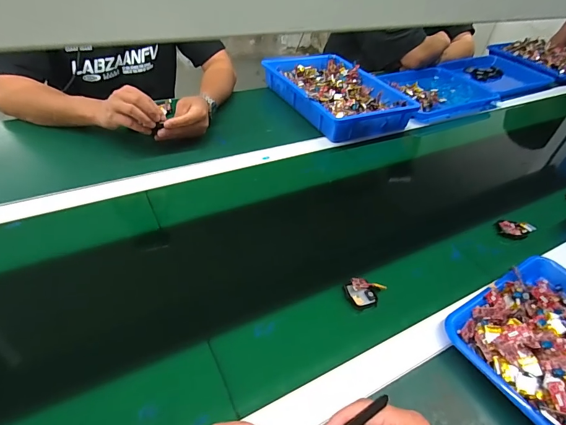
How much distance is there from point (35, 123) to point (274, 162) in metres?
0.489

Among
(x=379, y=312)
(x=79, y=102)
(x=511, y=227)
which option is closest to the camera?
(x=379, y=312)

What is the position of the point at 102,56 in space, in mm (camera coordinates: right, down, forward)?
(-420, -364, 832)

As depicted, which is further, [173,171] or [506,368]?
[173,171]

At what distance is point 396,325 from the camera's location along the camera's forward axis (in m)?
0.462

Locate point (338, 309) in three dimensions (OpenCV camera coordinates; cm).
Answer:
(7.2, 12.7, 46.7)

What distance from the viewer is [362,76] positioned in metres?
0.952

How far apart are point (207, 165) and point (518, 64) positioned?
1172 mm

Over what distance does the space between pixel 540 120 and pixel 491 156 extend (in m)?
0.250

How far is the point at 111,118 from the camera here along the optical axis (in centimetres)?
63.4

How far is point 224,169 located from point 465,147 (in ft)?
4.677

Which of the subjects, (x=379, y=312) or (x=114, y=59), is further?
(x=114, y=59)

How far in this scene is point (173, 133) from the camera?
674mm

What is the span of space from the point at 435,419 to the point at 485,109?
892 millimetres

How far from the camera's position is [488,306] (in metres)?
0.456

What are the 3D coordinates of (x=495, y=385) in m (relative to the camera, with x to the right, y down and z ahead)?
(0.230, 0.187, 0.387)

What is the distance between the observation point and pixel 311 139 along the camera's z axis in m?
0.792

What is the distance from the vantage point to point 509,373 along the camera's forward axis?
0.395 metres

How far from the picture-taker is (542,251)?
589 mm

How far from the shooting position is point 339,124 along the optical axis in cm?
74.7

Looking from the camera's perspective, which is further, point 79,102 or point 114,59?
point 114,59

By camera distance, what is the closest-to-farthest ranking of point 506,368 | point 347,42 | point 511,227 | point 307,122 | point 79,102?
point 506,368 < point 511,227 < point 79,102 < point 307,122 < point 347,42

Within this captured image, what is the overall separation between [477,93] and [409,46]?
0.243m
